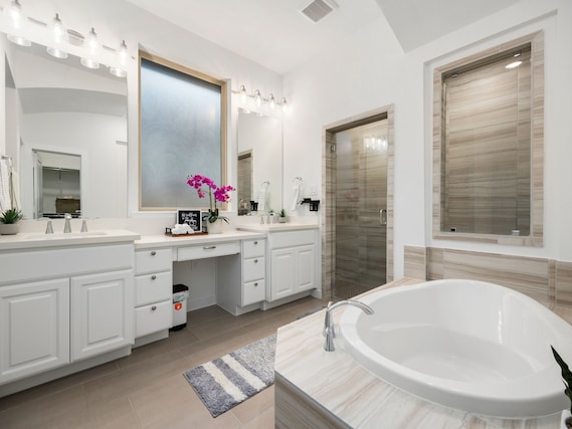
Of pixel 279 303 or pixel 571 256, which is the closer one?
pixel 571 256

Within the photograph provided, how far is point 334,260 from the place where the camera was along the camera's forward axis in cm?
311

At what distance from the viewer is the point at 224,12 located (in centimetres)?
236

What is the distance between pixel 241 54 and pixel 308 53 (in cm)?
79

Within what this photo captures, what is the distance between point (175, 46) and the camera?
2.49 meters

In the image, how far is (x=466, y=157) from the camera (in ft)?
7.10

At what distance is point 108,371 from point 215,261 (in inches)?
54.0

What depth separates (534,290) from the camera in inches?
70.6

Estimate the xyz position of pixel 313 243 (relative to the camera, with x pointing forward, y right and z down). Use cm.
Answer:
(305, 31, 35)

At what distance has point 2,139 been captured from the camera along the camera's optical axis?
1.67 metres

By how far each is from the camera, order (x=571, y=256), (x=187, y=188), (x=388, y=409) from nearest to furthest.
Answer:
(x=388, y=409) < (x=571, y=256) < (x=187, y=188)

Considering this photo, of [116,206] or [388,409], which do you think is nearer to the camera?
[388,409]

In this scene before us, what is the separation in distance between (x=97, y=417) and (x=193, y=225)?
160cm

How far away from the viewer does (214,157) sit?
2906 mm

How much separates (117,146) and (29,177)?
658 mm

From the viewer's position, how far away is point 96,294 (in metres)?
1.56

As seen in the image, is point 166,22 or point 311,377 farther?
point 166,22

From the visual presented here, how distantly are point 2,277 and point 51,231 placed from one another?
0.66 m

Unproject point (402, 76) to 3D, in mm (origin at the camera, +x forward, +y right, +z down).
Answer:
(2368, 1048, -1249)

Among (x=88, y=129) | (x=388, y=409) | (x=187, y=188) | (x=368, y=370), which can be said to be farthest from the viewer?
(x=187, y=188)

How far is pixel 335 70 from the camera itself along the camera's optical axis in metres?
2.91

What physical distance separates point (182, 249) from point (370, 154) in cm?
217

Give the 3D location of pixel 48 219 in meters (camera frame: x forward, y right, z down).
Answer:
(1.87, -1.85, 0.04)
